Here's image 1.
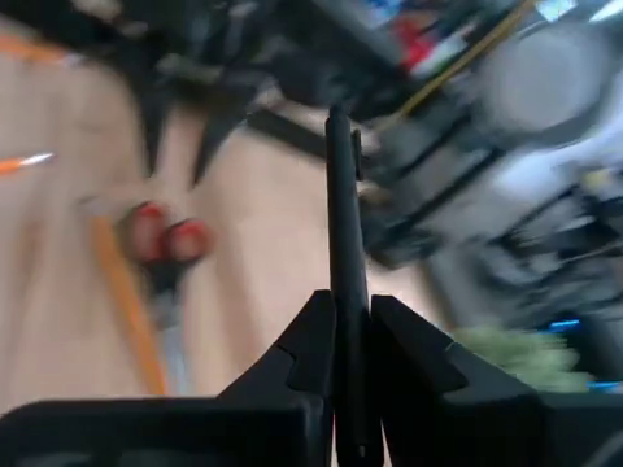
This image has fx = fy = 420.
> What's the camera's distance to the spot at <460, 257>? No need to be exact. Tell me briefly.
The depth is 126 inches.
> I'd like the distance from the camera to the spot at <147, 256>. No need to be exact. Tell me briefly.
It's roughly 14 inches from the lens.
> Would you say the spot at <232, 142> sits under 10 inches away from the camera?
No.
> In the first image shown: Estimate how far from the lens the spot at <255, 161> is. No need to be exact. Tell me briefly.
The camera is 21 inches from the spot at <255, 161>.
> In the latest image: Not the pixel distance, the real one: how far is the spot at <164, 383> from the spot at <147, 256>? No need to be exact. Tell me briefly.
I get 4 inches.
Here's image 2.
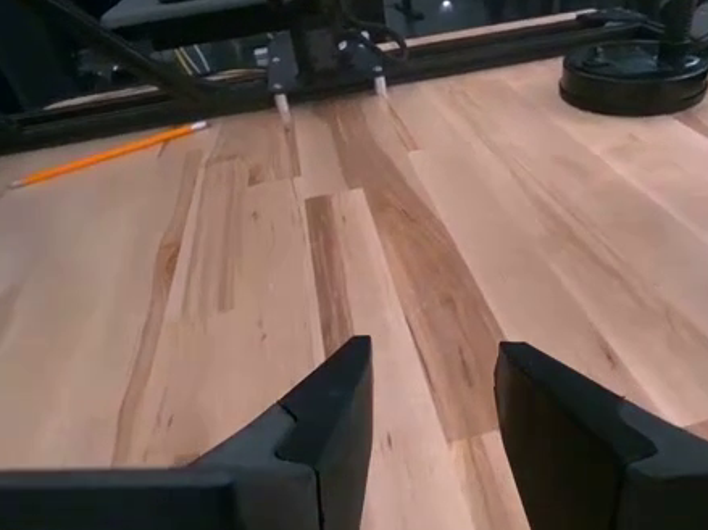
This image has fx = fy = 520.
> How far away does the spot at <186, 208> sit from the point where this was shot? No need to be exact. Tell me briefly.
The spot at <186, 208> sits about 16 inches away.
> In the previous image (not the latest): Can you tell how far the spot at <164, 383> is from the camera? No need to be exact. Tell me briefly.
It's about 11 inches away.
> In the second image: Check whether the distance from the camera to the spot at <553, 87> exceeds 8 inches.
Yes.
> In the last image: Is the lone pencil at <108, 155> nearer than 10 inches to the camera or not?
No.
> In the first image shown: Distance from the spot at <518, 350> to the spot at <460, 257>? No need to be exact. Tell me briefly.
Just about 117 inches.
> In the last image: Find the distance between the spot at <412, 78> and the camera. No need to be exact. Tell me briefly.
23 inches from the camera.
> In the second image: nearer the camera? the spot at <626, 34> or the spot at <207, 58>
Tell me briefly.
Looks like the spot at <626, 34>.
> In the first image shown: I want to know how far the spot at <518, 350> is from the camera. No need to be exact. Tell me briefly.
Maybe 15 inches.
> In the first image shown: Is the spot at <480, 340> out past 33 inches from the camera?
No.
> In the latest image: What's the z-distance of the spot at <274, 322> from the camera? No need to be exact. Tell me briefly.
11 inches, roughly.
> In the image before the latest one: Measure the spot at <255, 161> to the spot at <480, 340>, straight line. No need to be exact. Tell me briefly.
It's about 13 inches.
